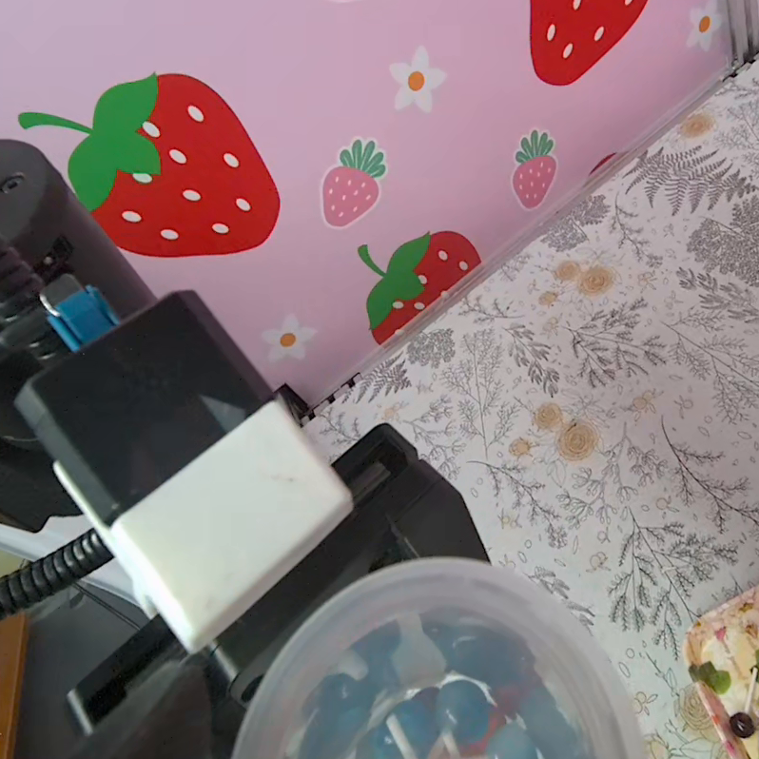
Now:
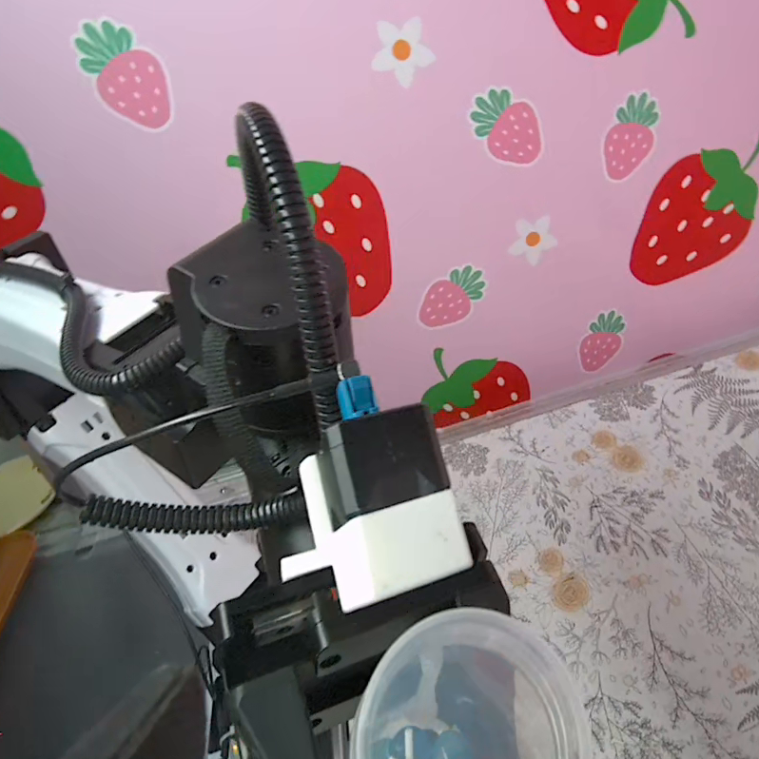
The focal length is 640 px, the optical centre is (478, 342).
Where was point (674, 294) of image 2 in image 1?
[595, 85]
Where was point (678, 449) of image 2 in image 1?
[647, 248]
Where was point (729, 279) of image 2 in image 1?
[649, 44]
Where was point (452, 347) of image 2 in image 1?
[375, 239]
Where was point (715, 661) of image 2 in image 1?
[745, 448]
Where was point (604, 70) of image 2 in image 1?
out of view
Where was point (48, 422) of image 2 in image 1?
out of view
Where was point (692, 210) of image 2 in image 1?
out of view
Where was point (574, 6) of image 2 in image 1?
out of view
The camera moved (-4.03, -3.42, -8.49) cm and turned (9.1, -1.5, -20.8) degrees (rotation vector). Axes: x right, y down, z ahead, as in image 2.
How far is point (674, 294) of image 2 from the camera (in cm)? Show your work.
In image 1: (595, 85)
Lens distortion: small, but non-square pixels can throw off triangulation
Depth by eye ≈ 89.9 cm
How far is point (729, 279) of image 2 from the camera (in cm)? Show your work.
In image 1: (649, 44)
Lens distortion: small, but non-square pixels can throw off triangulation
Depth by eye ≈ 91.1 cm
